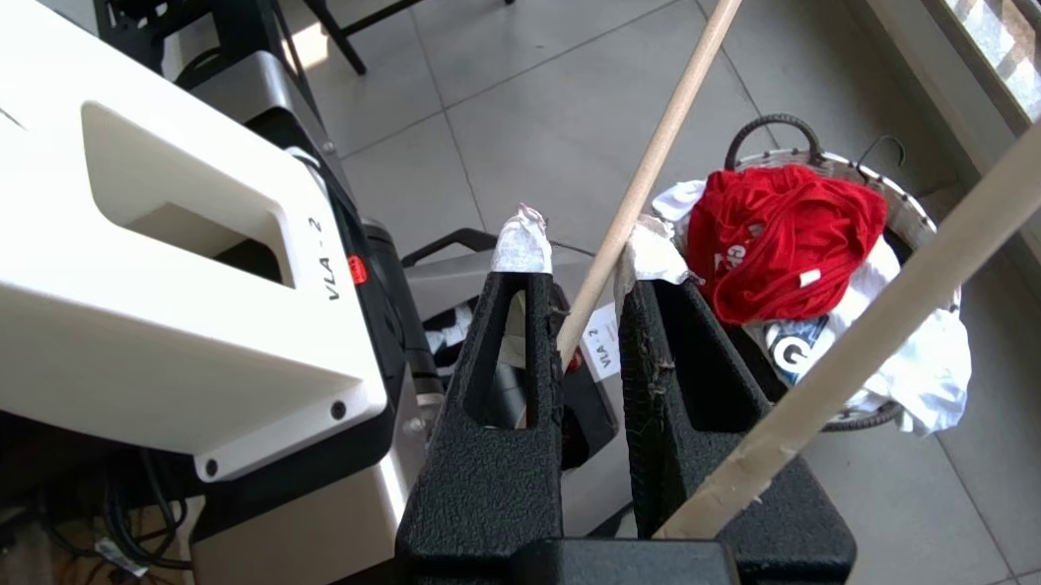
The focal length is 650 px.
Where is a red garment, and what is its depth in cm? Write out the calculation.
Location: (783, 222)
Edge pixels: (781, 167), (793, 319)
Apparent size = √((793 − 781)² + (319 − 167)²) = 152 px
Real size ≈ 20.1 cm
Depth = focal length × real size ÷ apparent size = 650 × 20.1 ÷ 152 = 86.0 cm
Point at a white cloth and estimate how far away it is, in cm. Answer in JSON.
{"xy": [918, 379], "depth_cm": 77.5}
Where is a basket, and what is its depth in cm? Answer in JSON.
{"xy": [909, 224], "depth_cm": 87.5}
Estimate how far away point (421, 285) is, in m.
1.143
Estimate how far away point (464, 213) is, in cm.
148.1
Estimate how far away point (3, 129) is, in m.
0.236
